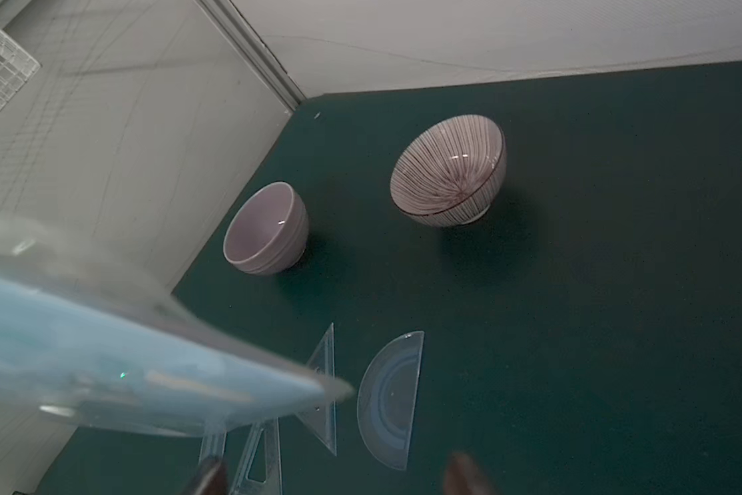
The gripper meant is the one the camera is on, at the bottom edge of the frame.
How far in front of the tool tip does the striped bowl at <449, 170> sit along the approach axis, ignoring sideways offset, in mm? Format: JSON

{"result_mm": 376}

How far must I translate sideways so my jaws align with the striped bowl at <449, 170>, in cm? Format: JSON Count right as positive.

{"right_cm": 11.9}

